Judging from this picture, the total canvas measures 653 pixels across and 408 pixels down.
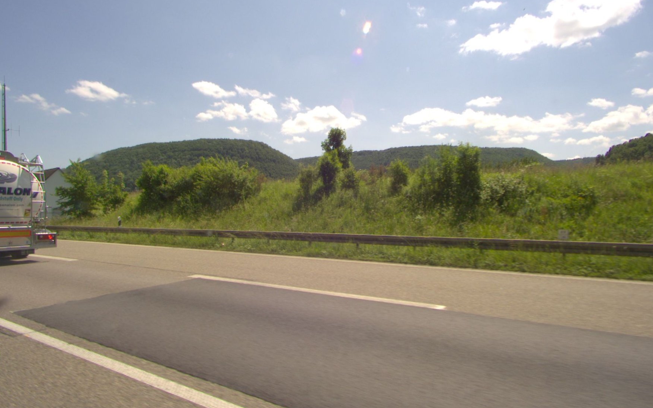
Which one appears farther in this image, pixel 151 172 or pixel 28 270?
pixel 151 172

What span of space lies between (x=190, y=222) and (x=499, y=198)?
15475 millimetres

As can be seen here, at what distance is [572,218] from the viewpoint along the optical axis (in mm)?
12602

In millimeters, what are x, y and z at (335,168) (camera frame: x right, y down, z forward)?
(483, -1938, 20667)

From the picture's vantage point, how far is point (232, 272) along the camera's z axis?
9456mm

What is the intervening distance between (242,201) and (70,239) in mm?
9975

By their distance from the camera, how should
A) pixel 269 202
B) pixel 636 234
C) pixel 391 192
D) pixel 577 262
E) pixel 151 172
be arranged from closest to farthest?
pixel 577 262, pixel 636 234, pixel 391 192, pixel 269 202, pixel 151 172

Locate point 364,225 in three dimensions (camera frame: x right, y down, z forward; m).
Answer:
(1.65, 0.92, 16.17)

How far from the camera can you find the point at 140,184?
28.8 metres

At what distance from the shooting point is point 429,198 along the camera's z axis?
1628cm

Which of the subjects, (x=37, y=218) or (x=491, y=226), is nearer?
(x=37, y=218)

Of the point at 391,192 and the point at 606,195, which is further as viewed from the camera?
the point at 391,192

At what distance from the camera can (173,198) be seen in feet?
88.7

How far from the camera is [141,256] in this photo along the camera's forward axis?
12.8m

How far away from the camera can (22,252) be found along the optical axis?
1244 centimetres

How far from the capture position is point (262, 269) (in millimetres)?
9927

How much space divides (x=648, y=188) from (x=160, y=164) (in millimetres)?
29722

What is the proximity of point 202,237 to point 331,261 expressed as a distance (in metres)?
7.24

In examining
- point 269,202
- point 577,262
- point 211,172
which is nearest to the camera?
point 577,262

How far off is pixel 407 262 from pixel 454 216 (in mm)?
4579

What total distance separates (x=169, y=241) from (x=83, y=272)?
7.79 meters

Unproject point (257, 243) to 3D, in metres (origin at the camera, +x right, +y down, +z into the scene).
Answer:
(-2.77, 1.51, 14.59)

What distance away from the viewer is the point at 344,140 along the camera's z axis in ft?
99.0
